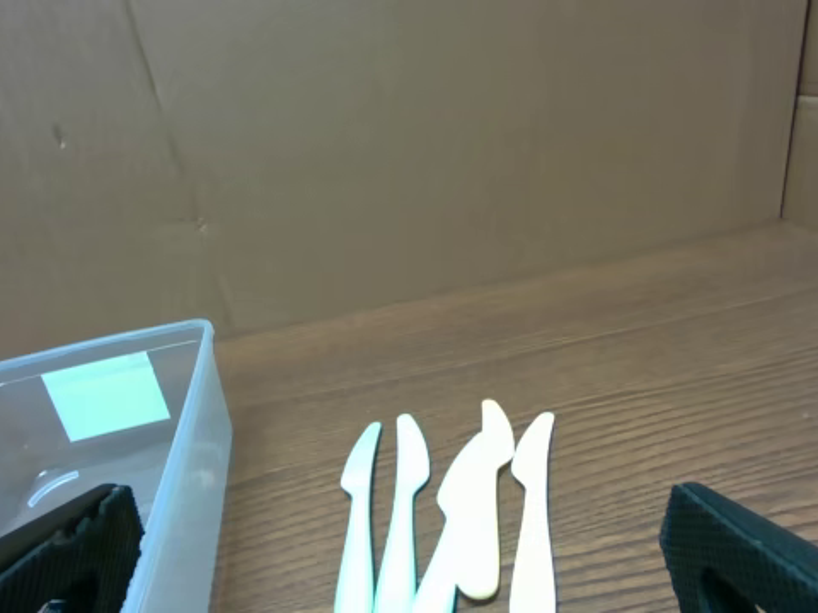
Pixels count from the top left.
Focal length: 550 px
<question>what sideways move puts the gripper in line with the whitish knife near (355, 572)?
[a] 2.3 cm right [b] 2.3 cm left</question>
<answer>b</answer>
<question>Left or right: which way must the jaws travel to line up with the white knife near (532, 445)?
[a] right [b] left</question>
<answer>a</answer>
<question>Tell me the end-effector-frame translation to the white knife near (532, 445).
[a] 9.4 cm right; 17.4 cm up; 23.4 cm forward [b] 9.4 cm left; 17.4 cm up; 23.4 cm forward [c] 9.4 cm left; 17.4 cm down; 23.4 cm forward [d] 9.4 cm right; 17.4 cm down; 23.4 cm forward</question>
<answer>d</answer>
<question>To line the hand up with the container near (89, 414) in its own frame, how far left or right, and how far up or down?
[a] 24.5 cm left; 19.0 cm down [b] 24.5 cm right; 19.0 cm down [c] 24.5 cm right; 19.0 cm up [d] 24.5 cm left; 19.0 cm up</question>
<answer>a</answer>
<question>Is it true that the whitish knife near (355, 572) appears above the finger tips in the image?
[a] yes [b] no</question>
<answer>b</answer>
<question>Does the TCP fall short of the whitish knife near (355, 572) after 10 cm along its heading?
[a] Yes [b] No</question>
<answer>a</answer>
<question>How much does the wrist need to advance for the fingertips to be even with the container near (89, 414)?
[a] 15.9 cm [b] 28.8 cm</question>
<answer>b</answer>
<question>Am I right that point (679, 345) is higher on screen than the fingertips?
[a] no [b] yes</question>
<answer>b</answer>
